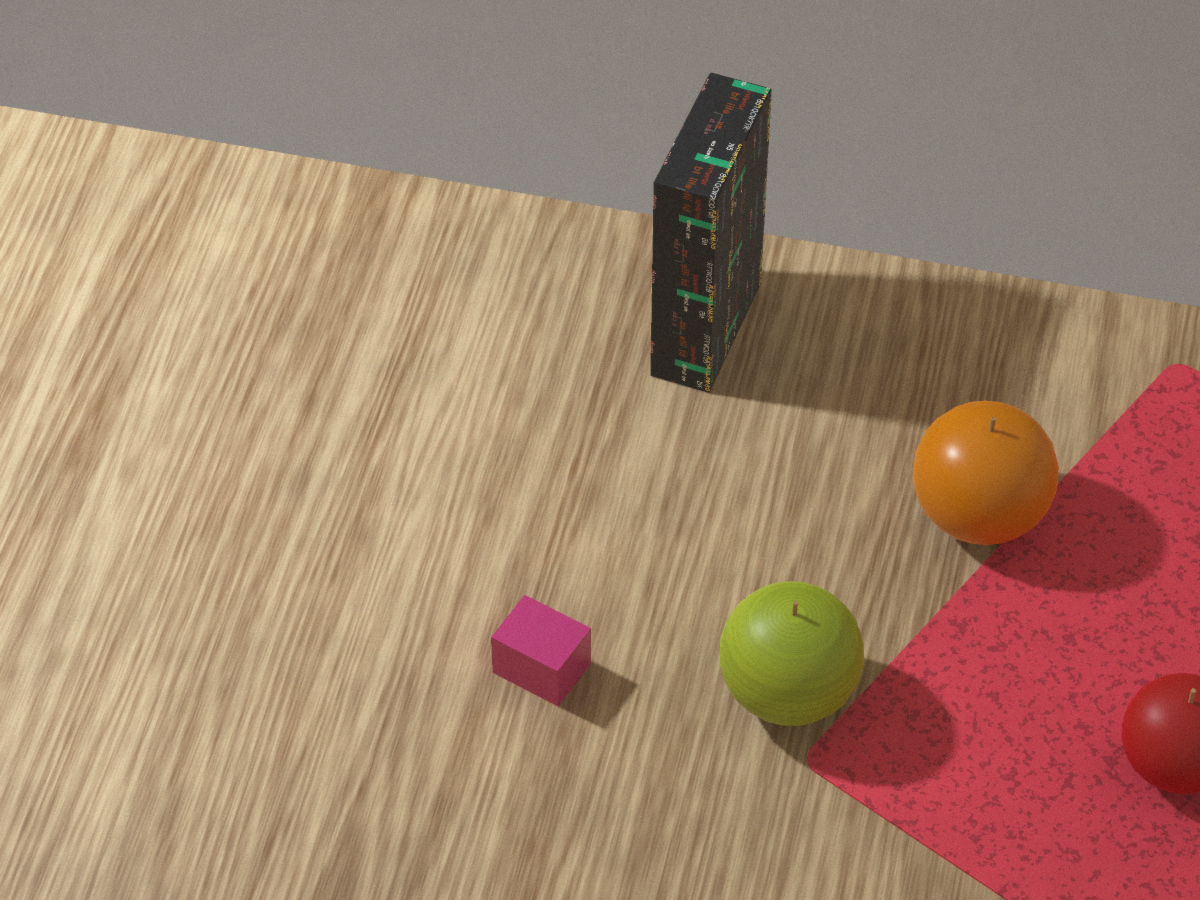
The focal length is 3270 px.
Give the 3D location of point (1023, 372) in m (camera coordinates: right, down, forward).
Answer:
(0.247, -0.045, 1.908)

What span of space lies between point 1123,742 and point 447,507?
0.402 meters

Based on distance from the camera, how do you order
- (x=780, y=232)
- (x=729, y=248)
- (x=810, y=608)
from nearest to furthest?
(x=810, y=608), (x=729, y=248), (x=780, y=232)

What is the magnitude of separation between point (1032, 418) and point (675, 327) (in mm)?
211

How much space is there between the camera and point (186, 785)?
172.9 cm

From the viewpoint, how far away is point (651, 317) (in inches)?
73.44

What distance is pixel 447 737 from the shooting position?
68.82 inches

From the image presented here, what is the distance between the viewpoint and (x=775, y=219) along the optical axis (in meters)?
3.209

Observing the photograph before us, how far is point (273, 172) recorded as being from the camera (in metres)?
2.010

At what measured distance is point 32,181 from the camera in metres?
2.005

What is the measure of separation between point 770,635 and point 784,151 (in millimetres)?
1614

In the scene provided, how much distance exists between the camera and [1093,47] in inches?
132.26

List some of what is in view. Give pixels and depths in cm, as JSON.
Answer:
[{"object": "block", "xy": [541, 650], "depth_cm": 174.3}]

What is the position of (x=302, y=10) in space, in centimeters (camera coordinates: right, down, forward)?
(-30.9, -45.6, 339.5)

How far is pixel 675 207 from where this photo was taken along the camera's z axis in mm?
1788

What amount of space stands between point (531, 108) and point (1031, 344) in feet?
4.752

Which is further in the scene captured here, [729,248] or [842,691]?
[729,248]

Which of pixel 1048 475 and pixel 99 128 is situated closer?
pixel 1048 475
